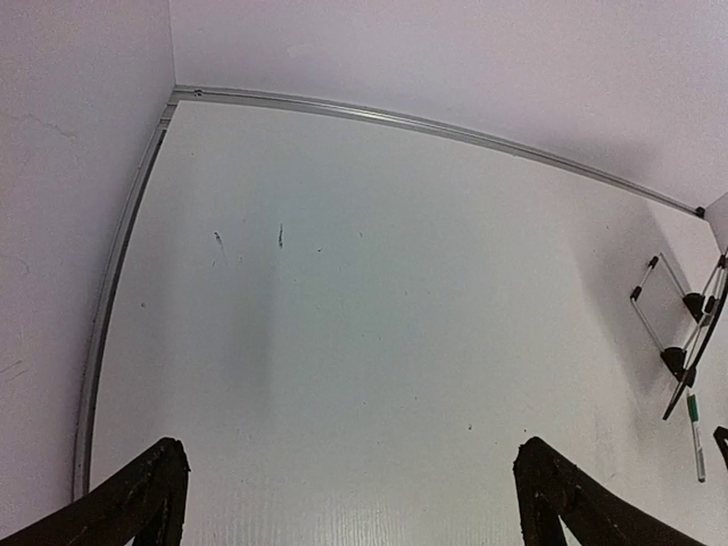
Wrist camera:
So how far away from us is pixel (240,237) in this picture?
37.5 cm

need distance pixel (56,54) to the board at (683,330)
84.2 cm

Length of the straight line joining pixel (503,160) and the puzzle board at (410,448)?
Not in frame

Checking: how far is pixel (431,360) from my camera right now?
36.2 cm

